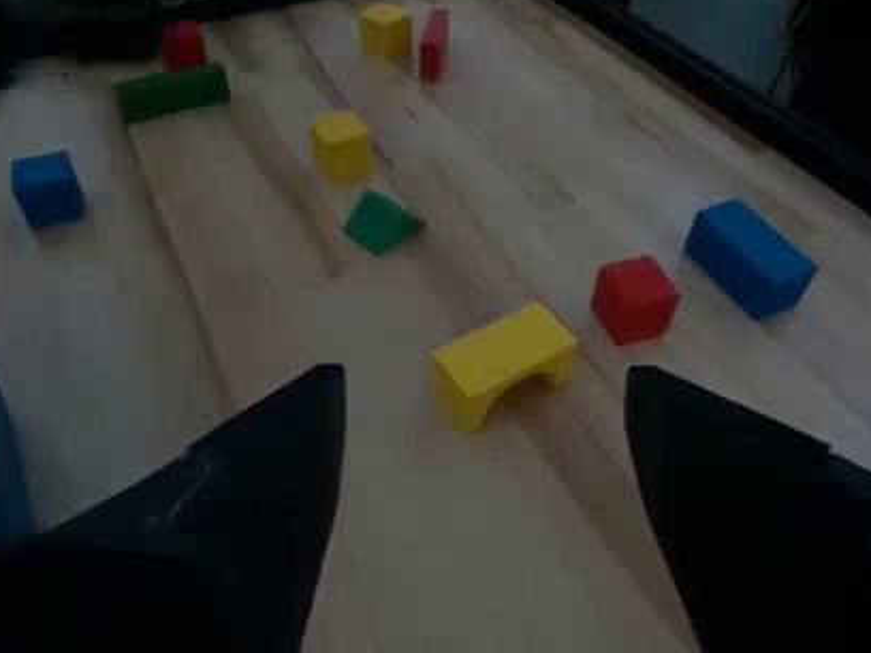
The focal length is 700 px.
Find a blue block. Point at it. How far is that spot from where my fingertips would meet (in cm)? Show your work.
Where the fingertips would meet: pixel (491, 390), depth ≈ 10.9 cm
Blue block: pixel (752, 261), depth ≈ 35.9 cm
Forward = object depth − fingertip depth = 35.9 − 10.9 = 25.0 cm
Right of the fingertips ≈ 16.1 cm
Down from the fingertips ≈ -2.4 cm
Straight-line distance = √(forward² + right² + down²) = √(25.0² + 16.1² + (-2.4)²) = 29.8 cm
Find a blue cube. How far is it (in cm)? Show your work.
Location: (45, 186)
Opposite edges: (39, 156), (55, 222)
Size in pixels = √((55 − 39)² + (222 − 156)²) = 68 px
Physical size ≈ 3.9 cm
Distance = focal length × physical size / size in pixels = 700 × 3.9 / 68 = 40.1 cm
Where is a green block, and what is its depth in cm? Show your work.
Location: (383, 225)
Opposite edges: (355, 209), (403, 241)
Size in pixels = √((403 − 355)² + (241 − 209)²) = 58 px
Physical size ≈ 3.4 cm
Distance = focal length × physical size / size in pixels = 700 × 3.4 / 58 = 41.0 cm
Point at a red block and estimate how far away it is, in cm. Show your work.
Location: (635, 289)
Opposite edges: (593, 310), (676, 289)
Size in pixels = √((676 − 593)² + (310 − 289)²) = 86 px
Physical size ≈ 4.2 cm
Distance = focal length × physical size / size in pixels = 700 × 4.2 / 86 = 34.2 cm
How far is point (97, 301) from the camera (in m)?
0.36
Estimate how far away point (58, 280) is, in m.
0.38
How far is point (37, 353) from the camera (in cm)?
34.0
